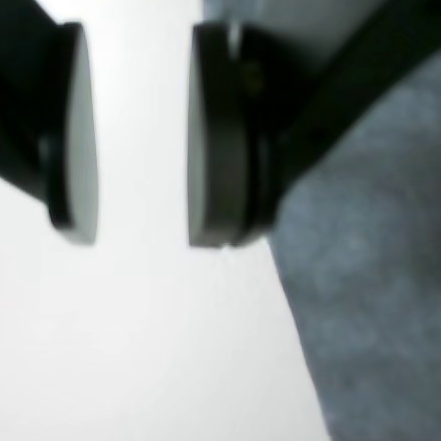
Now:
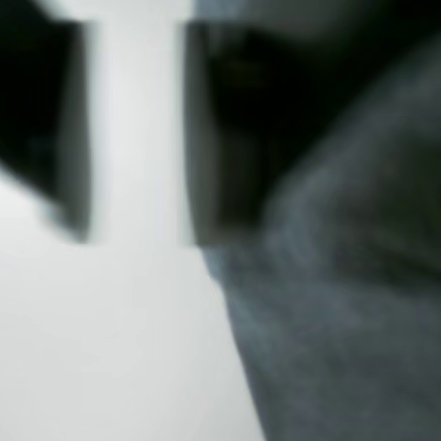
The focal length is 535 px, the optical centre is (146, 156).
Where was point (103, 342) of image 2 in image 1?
[130, 169]
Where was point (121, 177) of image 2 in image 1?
[146, 25]
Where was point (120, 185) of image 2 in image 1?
[145, 33]
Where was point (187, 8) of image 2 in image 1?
out of view
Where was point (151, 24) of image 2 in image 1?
out of view
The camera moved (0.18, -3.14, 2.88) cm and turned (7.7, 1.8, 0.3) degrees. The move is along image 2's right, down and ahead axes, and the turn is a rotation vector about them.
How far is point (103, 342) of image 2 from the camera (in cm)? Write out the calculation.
Same point in image 1: (130, 169)
Lens distortion: small
With the camera's turn undone = (130, 169) rotated by (-7.7, -1.8, -0.3) degrees = (113, 242)
Shift in y = 242 − 342 = -100 px
Pixels from centre = 242 − 156 = 86 px
Depth = (focal length × move down − pixels from centre × move ahead) / shift = (535 × (-3.14) − 86 × 2.88) / (-100) = (-1679.9 − 247.68) / (-100) = -1927.58 / (-100) = 19.3 cm
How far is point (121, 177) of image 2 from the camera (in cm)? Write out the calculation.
Same point in image 1: (146, 25)
Lens distortion: small
With the camera's turn undone = (146, 25) rotated by (-7.7, -1.8, -0.3) degrees = (129, 99)
Shift in y = 99 − 177 = -78 px
Pixels from centre = 99 − 156 = -57 px
Depth = (focal length × move down − pixels from centre × move ahead) / shift = (535 × (-3.14) − (-57) × 2.88) / (-78) = (-1679.9 − (-164.16)) / (-78) = -1515.74 / (-78) = 19.4 cm
